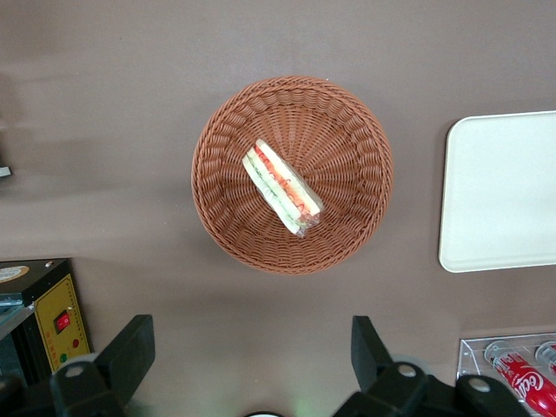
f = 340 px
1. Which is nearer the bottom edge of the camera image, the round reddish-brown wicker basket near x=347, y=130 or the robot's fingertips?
The robot's fingertips.
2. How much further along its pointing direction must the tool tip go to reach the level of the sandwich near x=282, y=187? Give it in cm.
30.1cm.
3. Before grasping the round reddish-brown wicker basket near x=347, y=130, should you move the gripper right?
Yes.
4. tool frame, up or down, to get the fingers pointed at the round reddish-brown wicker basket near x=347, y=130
Up.
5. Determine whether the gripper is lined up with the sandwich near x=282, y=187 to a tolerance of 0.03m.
No.
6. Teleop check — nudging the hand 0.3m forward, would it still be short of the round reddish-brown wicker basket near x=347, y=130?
Yes.
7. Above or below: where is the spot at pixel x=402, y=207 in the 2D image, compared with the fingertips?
Above.
